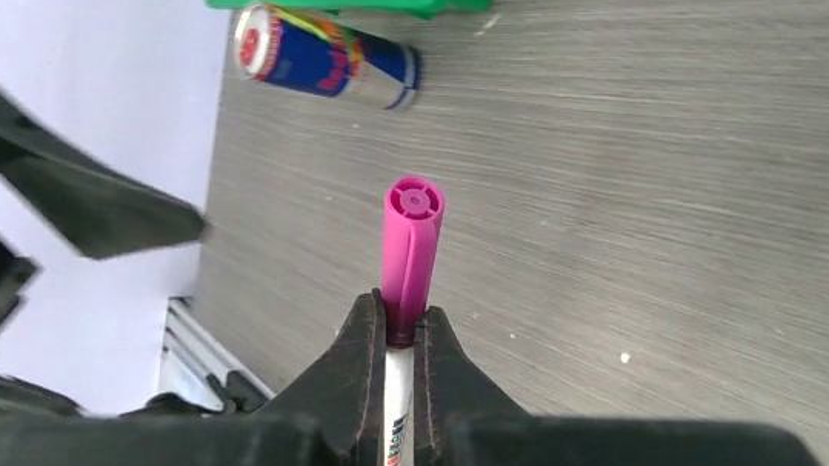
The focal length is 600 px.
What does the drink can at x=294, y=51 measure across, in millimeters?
Approximately 50 millimeters

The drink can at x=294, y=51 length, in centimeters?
Approximately 13.8 centimeters

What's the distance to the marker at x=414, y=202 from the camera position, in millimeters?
Approximately 108 millimeters

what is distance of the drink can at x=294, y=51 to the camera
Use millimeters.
Approximately 391 millimeters

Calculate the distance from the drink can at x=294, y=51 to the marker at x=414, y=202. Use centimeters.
Approximately 31.6 centimeters

